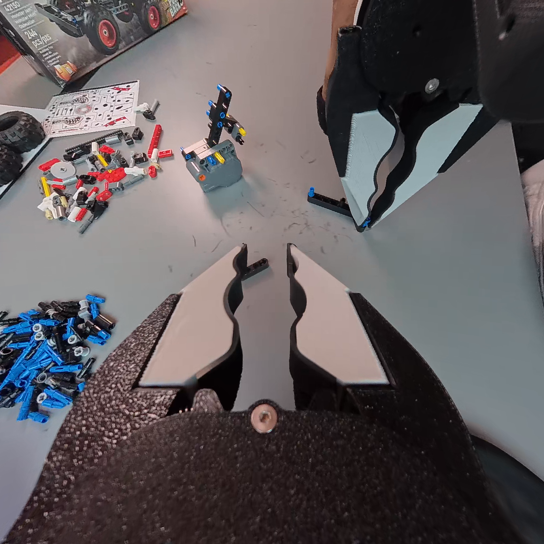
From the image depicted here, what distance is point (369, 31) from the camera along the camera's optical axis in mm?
91

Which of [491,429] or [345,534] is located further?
[491,429]

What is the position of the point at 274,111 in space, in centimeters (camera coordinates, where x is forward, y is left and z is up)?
(29.6, -0.3, 20.8)

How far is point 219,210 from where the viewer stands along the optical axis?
0.795 ft

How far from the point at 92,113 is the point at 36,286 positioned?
0.258 meters

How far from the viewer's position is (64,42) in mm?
324

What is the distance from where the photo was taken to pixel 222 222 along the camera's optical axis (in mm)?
236

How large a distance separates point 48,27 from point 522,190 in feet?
1.994

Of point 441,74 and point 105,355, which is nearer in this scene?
point 441,74

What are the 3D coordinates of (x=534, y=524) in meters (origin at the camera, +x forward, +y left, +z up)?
(0.120, -0.138, -0.132)

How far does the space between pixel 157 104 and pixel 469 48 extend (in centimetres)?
36.3

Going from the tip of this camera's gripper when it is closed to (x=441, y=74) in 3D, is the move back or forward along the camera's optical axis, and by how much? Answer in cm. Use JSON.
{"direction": "back", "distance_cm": 5.1}

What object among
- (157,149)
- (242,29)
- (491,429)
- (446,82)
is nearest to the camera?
(446,82)

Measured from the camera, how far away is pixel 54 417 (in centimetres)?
17.6

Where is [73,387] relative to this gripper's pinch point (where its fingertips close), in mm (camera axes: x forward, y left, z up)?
(27, 156, -105)

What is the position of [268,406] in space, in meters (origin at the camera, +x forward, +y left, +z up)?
(0.057, 0.001, -0.034)

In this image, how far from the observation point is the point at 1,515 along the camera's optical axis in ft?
0.510

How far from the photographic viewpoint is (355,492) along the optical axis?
0.136 ft

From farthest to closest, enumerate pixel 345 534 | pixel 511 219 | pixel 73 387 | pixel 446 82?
pixel 511 219
pixel 73 387
pixel 446 82
pixel 345 534

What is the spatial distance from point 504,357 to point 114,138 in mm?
455

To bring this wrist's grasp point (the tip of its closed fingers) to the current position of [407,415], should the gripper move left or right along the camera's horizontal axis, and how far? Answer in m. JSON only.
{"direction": "right", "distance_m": 0.033}

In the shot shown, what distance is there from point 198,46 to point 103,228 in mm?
352

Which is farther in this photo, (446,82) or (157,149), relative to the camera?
(157,149)

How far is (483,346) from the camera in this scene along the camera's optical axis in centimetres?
17.2

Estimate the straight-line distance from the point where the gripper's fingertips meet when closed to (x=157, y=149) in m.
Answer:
0.230

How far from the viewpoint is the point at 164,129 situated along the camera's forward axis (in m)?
0.299

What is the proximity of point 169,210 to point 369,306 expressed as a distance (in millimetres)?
232
